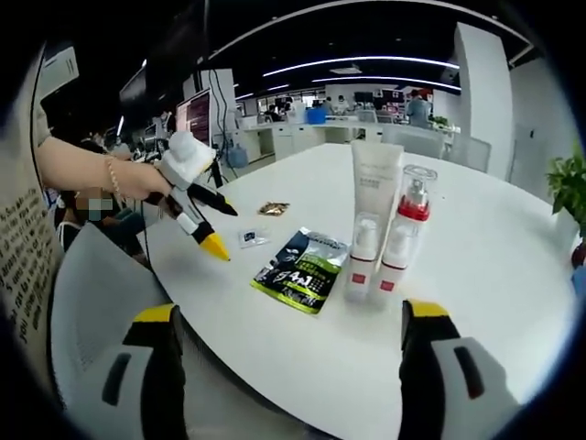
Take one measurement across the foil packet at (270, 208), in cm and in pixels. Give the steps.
Actual size ~ 6.7 cm
Edge pixels: (260, 208), (286, 209)
Size in the image = sqrt((286 - 260)**2 + (209 - 208)**2) = 26 px
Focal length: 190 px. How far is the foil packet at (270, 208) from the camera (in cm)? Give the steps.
Depth = focal length * actual size / size in the image = 190 * 6.7 / 26 = 49.0 cm
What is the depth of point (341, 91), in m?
4.632
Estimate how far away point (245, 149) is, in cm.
355.3
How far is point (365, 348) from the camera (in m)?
0.170
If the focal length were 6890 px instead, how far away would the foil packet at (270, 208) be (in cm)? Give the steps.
Depth = focal length * actual size / size in the image = 6890 * 6.7 / 26 = 1775.5 cm
